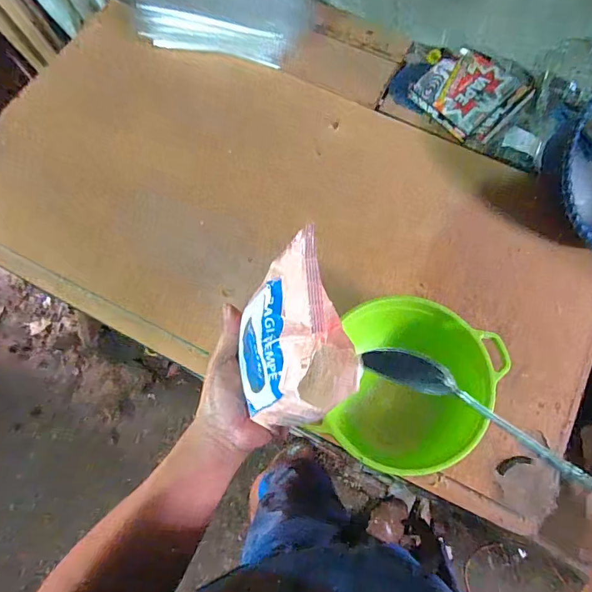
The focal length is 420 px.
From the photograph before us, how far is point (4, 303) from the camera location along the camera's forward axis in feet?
5.862

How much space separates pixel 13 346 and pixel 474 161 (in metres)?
1.696

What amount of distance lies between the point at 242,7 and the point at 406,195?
1.973 ft

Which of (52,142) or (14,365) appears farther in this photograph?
(14,365)

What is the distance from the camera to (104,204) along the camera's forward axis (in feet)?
2.340

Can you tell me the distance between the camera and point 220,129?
29.85 inches

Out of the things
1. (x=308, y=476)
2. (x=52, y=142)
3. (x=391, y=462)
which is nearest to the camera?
(x=391, y=462)

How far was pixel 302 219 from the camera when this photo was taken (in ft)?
2.258

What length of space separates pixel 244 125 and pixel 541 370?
62.4cm

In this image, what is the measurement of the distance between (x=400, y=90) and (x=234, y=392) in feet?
2.118

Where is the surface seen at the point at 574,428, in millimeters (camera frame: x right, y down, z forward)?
(406, 193, 548)

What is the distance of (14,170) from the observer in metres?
0.734

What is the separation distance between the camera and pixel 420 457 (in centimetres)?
47.8

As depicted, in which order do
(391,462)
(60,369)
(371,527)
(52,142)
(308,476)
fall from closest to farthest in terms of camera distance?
(391,462) < (52,142) < (308,476) < (371,527) < (60,369)

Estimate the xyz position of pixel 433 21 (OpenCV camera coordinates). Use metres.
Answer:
(0.259, -0.498, 0.779)

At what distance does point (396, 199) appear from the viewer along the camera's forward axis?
68.0cm

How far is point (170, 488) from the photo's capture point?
14.79 inches

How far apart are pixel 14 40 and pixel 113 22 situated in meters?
0.897

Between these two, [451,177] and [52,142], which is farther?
[52,142]

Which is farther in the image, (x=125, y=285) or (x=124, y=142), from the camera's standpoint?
(x=124, y=142)

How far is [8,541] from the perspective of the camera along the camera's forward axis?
141.9cm

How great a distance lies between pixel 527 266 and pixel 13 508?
5.613 feet

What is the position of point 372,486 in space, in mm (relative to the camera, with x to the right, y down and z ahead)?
(242, 585, 1222)
